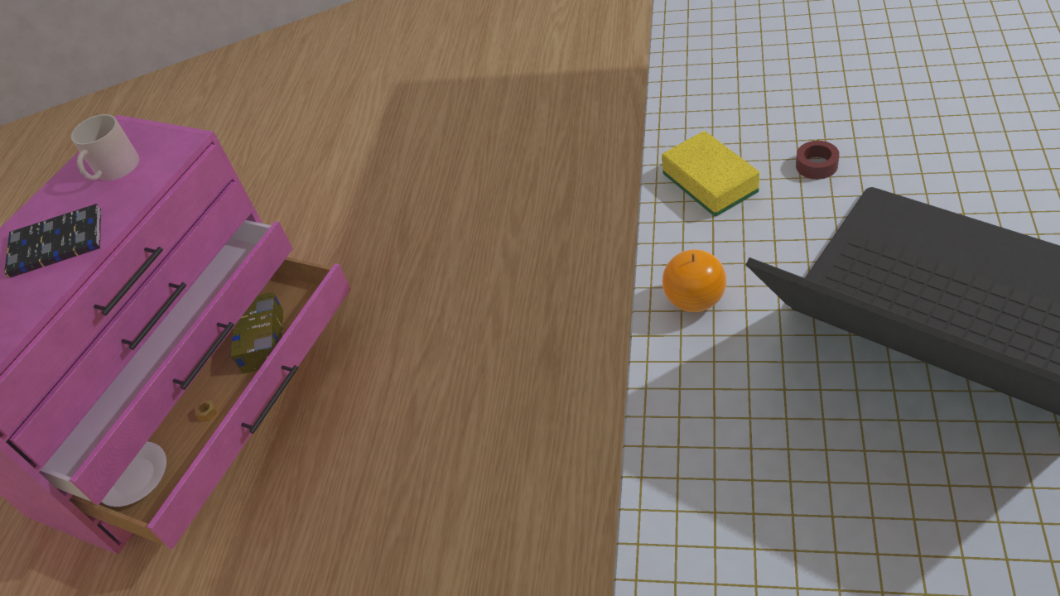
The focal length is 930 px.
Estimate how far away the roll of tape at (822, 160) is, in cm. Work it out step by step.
Physical span ≈ 4.9 cm
Opposite edges: (796, 160), (838, 160)
Apparent span = 838 - 796 = 42 px
Distance = focal length · physical span / apparent span = 930 · 4.9 / 42 = 108.5 cm
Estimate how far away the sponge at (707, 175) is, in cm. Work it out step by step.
Physical span ≈ 7.8 cm
Opposite edges: (690, 196), (730, 149)
Apparent span = √((730 - 690)² + (196 - 149)²) = 62 px
Distance = focal length · physical span / apparent span = 930 · 7.8 / 62 = 117.0 cm
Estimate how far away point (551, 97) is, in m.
2.667
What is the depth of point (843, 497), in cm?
84.9
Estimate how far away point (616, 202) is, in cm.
234.0
